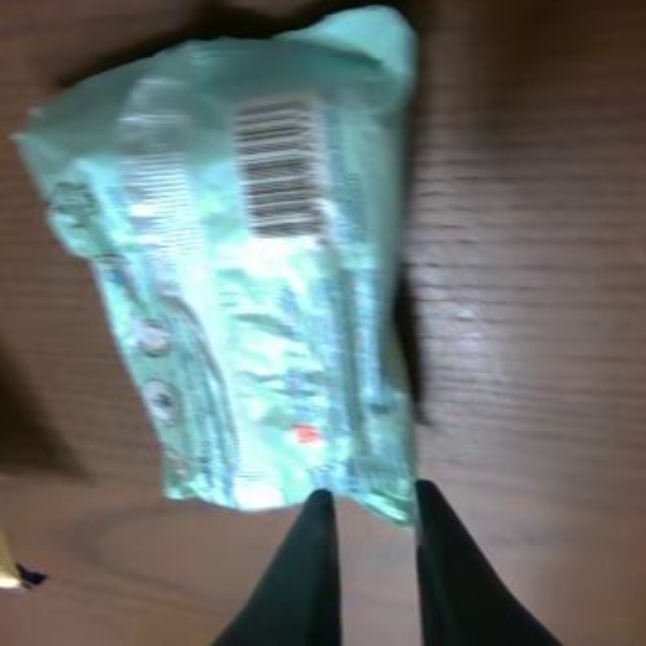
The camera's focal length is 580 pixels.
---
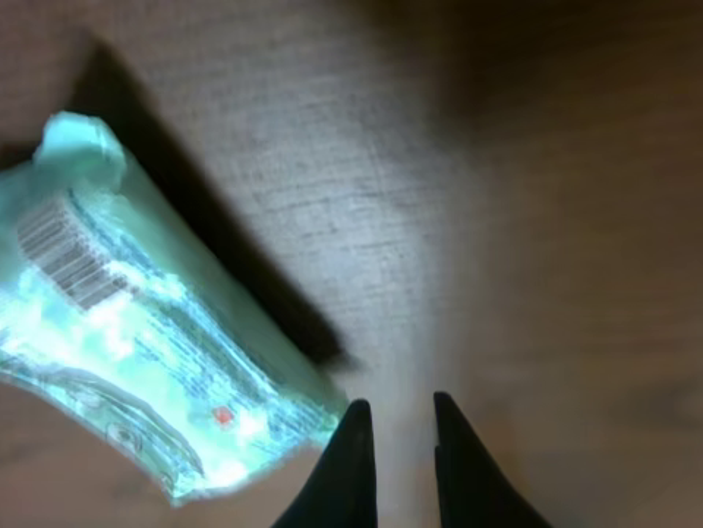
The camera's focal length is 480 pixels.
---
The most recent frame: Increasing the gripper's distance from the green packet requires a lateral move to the right.
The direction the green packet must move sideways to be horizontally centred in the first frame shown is right.
